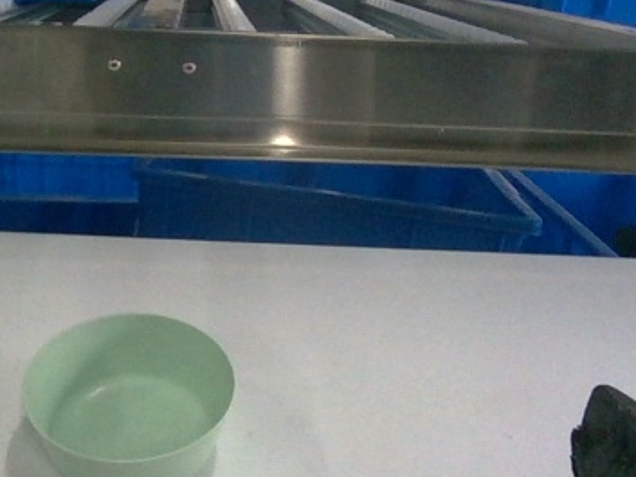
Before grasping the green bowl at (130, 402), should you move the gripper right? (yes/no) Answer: No
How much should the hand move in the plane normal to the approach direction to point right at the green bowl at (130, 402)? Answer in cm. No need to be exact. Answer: left by 7 and down by 25
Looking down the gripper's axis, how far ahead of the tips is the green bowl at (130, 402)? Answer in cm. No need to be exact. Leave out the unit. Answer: 26
